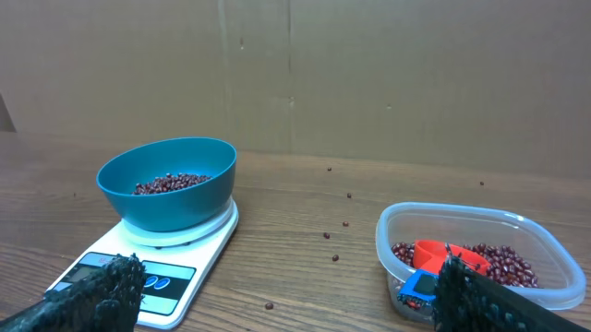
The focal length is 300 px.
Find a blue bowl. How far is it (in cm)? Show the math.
Pixel: (169, 211)
Endpoints: (107, 198), (233, 172)
Size in pixels = sqrt((233 - 107)^2 + (198 - 172)^2) = 129 px
True size: about 13.7 cm
Distance from the camera = focal length * true size / size in pixels = 300 * 13.7 / 129 = 31.9 cm
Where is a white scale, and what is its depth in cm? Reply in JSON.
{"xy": [177, 254], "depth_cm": 33.9}
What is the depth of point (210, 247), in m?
0.349
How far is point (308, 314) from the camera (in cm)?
29.0
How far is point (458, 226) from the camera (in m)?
0.321
